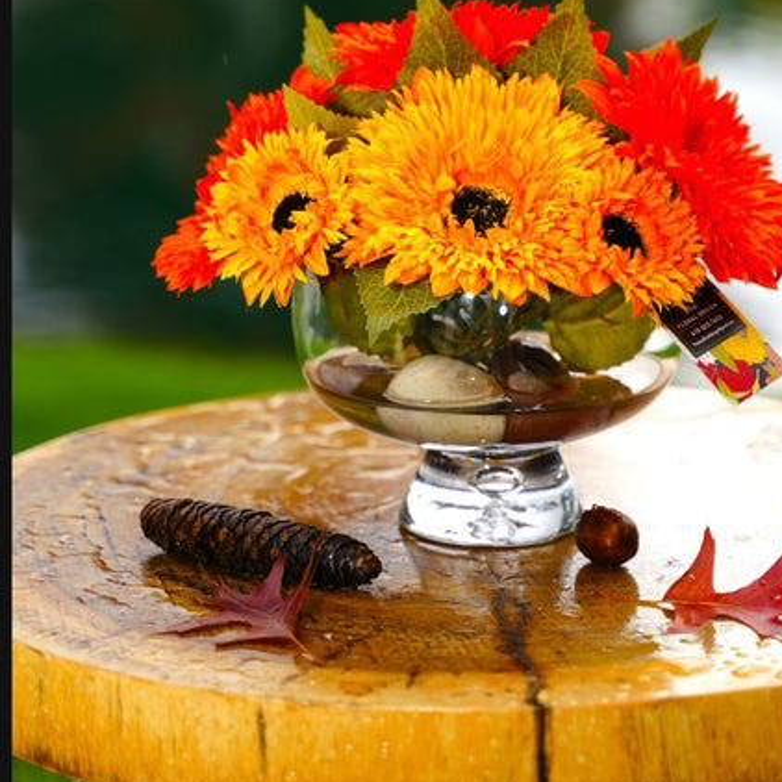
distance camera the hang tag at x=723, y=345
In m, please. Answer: 1.32 m
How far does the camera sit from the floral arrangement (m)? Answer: 1.24 m
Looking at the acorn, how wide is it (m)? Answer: 0.03 m
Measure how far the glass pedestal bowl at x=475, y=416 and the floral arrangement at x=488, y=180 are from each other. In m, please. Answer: 0.14 m
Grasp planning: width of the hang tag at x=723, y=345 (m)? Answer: 0.04 m
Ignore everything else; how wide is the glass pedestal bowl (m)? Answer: 0.18 m
